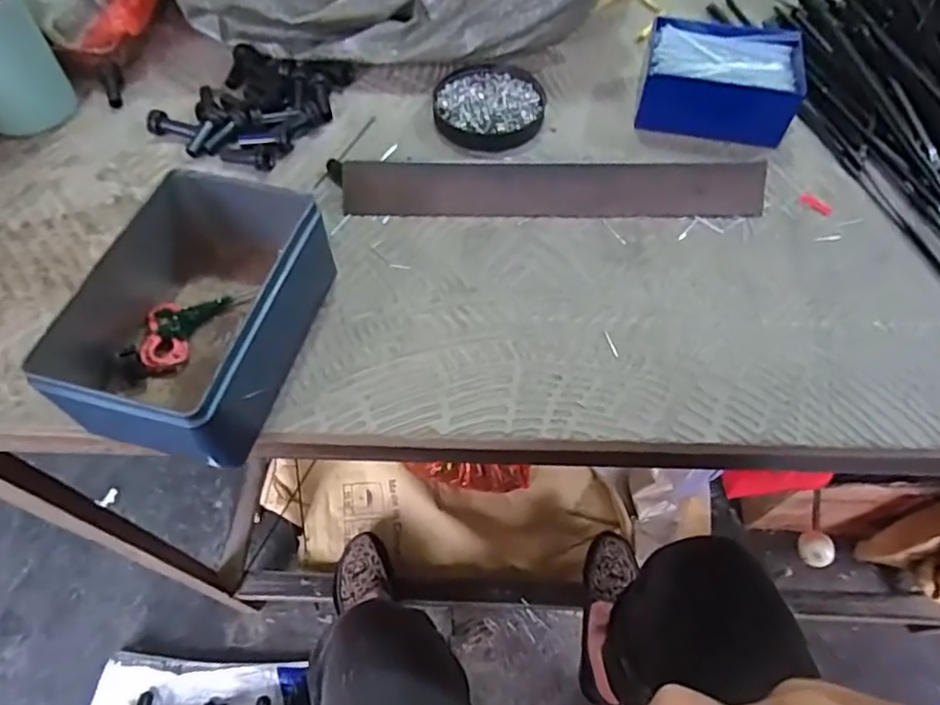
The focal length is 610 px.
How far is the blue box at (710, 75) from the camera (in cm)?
45.7
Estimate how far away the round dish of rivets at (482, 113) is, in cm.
47.0
